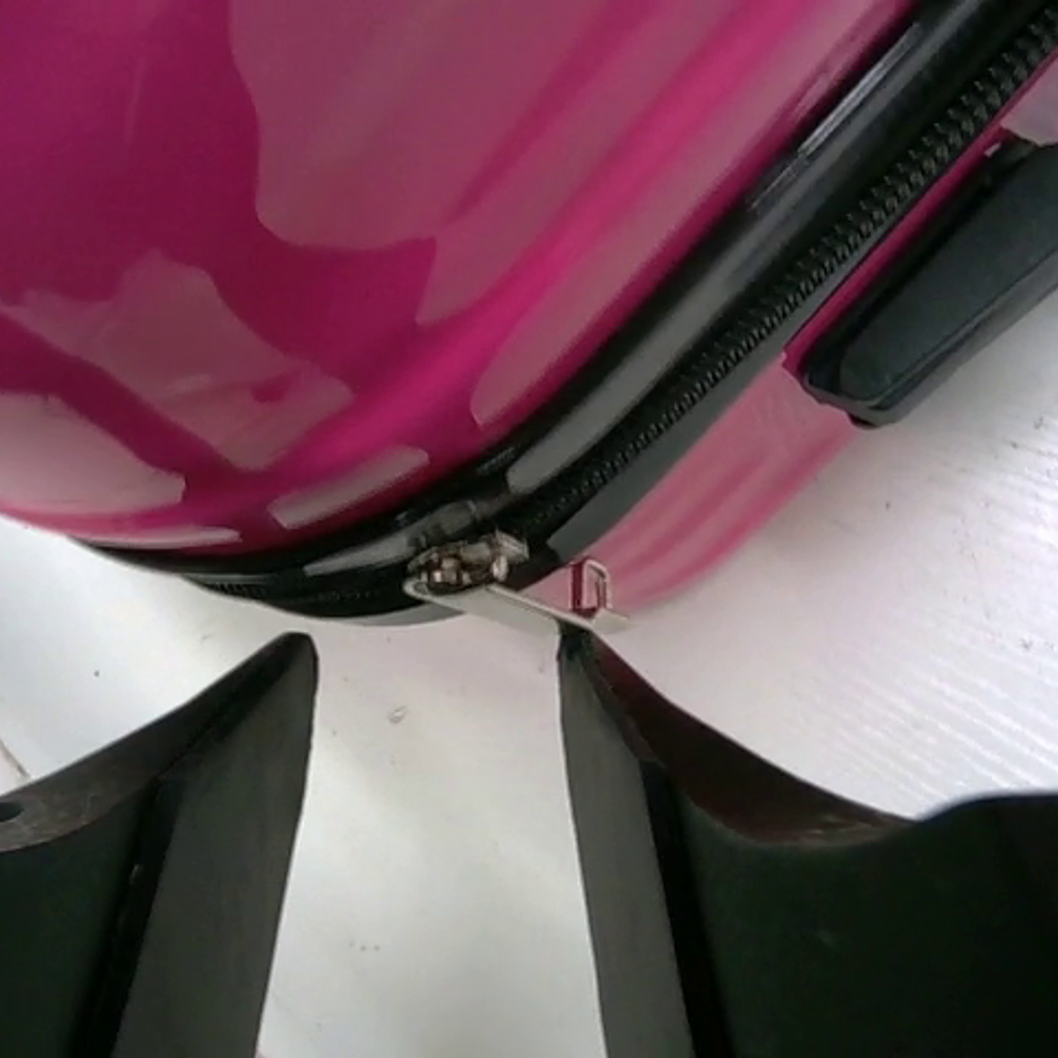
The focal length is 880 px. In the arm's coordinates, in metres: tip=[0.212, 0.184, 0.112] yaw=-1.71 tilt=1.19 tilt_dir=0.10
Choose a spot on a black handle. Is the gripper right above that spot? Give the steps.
Black handle: pixel (992, 254)
Going straight down, the gripper lands at: (436, 648)
Gap right in the picture ~ 0.089 m
Gap up in the picture ~ 0.050 m
Picture right, in the arm's axes = (cos(yaw), sin(yaw)) = (cos(-1.71), sin(-1.71)) = (-0.139, -0.990)
Picture up, in the arm's axes = (-sin(yaw), cos(yaw)) = (0.990, -0.139)
Move = gap right * picture right + gap up * picture up = 0.089 * (-0.139, -0.990) + 0.050 * (0.990, -0.139) = (0.037, -0.095) m
Target = tip + move = (0.212, 0.184) + (0.037, -0.095) = (0.249, 0.089) m
Length of the move = sqrt(0.037**2 + (-0.095)**2) = 0.102 m
Lined up (within 0.02 m)? 0.102 >= 0.02, so no
